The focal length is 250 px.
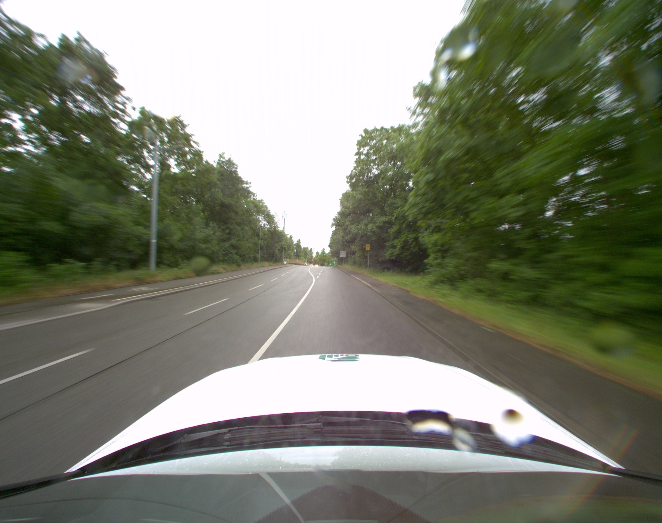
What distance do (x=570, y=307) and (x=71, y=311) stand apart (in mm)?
13358

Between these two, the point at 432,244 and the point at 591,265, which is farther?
the point at 432,244

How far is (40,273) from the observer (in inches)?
364

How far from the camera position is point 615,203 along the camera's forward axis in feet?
16.7

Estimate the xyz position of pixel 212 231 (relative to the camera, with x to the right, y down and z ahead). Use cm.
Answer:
(-1424, -325, 2865)

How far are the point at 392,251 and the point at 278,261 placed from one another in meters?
60.2

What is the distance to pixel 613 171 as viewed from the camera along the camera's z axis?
458 cm

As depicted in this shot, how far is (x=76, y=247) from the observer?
1228 cm

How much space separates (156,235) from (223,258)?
617 inches

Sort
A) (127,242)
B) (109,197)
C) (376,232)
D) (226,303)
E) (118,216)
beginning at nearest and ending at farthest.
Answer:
(226,303) < (118,216) < (109,197) < (127,242) < (376,232)

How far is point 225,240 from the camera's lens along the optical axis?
32591 millimetres

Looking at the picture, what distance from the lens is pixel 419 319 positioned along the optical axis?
236 inches

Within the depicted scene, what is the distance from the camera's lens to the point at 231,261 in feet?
105

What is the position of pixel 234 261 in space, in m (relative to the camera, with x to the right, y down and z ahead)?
(-13.19, 0.12, 32.32)

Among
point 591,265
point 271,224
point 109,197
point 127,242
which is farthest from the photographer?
point 271,224

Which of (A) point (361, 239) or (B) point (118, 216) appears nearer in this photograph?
(B) point (118, 216)

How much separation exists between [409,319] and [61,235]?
14.6 m

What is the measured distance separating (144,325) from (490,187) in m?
10.2

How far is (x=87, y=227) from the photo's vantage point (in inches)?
425

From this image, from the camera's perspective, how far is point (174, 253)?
21.2 meters

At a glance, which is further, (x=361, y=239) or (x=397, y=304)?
(x=361, y=239)

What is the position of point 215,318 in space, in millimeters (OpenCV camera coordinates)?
(-3203, 1552, 6623)

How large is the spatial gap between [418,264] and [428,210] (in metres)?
13.8
